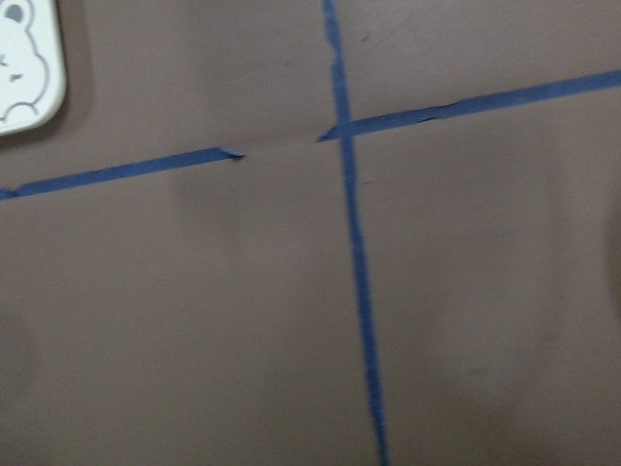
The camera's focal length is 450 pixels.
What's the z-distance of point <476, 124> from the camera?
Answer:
~29.2 centimetres
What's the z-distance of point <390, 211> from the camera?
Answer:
~30.3 centimetres
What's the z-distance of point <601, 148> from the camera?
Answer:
~27.9 centimetres
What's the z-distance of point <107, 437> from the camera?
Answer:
~34.4 centimetres
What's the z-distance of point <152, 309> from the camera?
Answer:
~33.5 centimetres
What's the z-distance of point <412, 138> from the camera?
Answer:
~29.9 centimetres
